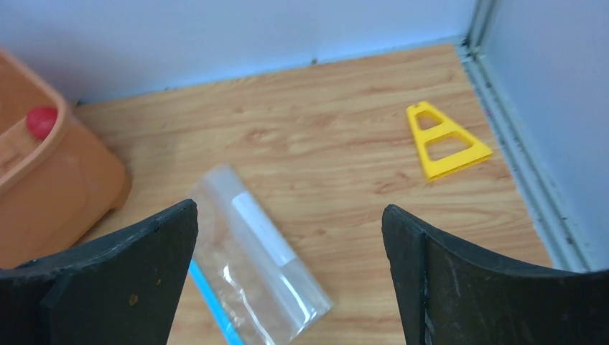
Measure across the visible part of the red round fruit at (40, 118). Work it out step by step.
Actual span ≈ 5.7 cm
Edges: (32, 135), (47, 106)
Span in pixels = √((47 - 32)² + (135 - 106)²) = 33 px
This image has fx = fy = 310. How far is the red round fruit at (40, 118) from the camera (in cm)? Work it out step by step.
Depth = focal length · actual span / span in pixels = 310 · 5.7 / 33 = 53.5 cm
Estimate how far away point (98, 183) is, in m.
0.443
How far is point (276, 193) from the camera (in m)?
0.461
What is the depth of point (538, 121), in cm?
44.4
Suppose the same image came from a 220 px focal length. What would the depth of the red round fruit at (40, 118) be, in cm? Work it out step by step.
Depth = focal length · actual span / span in pixels = 220 · 5.7 / 33 = 38.0 cm
